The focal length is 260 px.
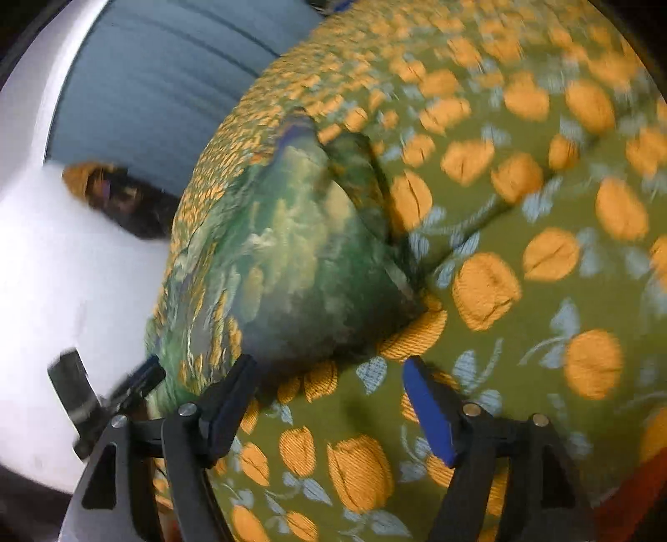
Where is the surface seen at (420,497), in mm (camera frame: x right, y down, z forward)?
(44, 101, 85)

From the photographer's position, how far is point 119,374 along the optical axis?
133.2 centimetres

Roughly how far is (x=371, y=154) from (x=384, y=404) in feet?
0.638

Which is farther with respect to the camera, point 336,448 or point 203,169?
point 203,169

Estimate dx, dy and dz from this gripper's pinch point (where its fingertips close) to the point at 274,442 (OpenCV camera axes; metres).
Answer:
(-0.042, 0.084, 0.038)

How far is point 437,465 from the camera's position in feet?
0.288

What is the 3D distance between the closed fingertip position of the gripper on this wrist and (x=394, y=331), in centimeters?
3.7

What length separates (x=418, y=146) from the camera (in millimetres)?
161

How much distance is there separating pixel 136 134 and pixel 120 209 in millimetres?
765

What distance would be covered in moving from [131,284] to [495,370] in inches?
96.75

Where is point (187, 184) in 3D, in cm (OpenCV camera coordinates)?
(-151.0, -109.6, 228.6)

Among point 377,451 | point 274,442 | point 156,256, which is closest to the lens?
point 377,451

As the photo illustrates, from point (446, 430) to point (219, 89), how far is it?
2.522 m

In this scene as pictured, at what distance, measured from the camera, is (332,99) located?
1.052 feet

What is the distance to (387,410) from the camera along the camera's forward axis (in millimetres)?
119

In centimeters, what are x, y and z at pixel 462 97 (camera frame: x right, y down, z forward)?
(10.9, -15.4, 14.3)

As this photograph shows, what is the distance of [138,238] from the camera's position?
201.2 cm

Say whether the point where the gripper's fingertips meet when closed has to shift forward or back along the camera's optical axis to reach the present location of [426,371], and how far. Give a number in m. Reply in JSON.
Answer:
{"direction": "back", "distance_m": 0.036}

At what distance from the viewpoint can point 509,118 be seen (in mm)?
109

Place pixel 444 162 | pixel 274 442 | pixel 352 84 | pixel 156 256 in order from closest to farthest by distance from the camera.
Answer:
1. pixel 444 162
2. pixel 274 442
3. pixel 352 84
4. pixel 156 256

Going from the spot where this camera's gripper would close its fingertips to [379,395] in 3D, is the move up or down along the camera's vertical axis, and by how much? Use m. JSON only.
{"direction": "down", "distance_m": 0.022}

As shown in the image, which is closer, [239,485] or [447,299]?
[447,299]

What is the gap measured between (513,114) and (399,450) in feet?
0.709

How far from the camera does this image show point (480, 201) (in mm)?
115

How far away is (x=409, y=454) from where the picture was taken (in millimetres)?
100

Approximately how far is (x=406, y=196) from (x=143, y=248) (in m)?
2.649
